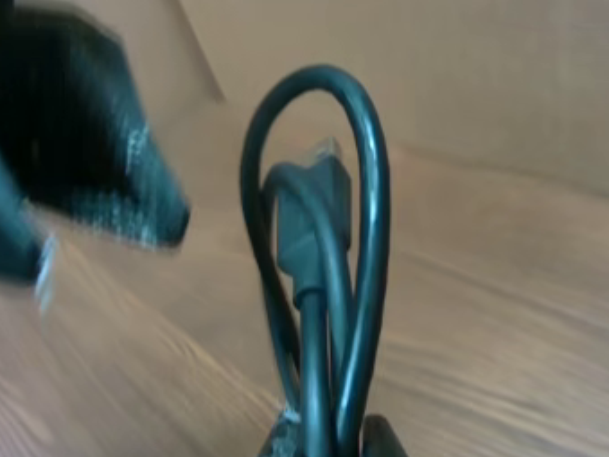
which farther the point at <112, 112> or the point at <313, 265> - The point at <112, 112>.
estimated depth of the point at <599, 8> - 48 cm.
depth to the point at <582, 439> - 42 cm.
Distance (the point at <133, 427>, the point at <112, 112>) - 48 cm.
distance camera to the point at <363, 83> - 78 cm.
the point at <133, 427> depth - 59 cm.
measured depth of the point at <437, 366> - 51 cm.
